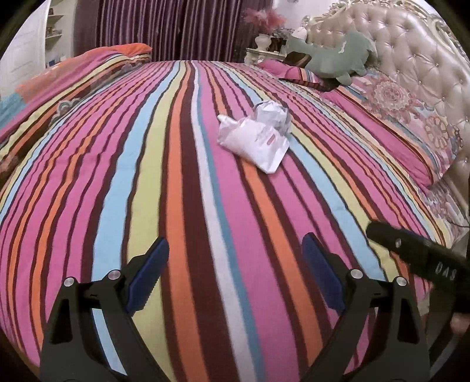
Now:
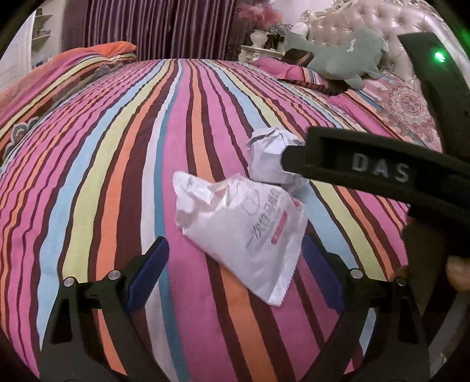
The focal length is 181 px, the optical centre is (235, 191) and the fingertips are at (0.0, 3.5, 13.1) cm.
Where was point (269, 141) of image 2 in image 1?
[265, 105]
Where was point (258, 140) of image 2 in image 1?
[259, 105]
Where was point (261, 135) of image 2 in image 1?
[261, 102]
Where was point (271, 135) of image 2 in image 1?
[267, 102]
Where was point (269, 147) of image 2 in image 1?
[266, 108]
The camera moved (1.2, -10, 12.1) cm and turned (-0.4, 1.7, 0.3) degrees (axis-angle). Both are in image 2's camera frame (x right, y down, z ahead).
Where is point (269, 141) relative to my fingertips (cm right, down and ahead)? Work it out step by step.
Match in image 1: (265, 105)
Lens distortion: too large to triangulate
Depth ≈ 15.1 cm
Right of the camera ≈ 3.0 cm
Down from the camera ≈ -4.3 cm
From the fingertips = (right, down, depth) − fingertips = (3.0, -4.3, 15.1) − (0.0, 3.5, 13.1) = (3.0, -7.8, 2.0) cm
Between the fingers? no
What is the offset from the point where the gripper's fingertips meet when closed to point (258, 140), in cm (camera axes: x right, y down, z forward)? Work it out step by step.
Match in image 1: (259, 105)
Lens distortion: too large to triangulate
Depth ≈ 15.3 cm
Right of the camera ≈ 2.1 cm
Down from the camera ≈ -4.4 cm
From the fingertips = (right, down, depth) − fingertips = (2.1, -4.4, 15.3) − (0.0, 3.5, 13.1) = (2.1, -7.9, 2.2) cm
Between the fingers? no
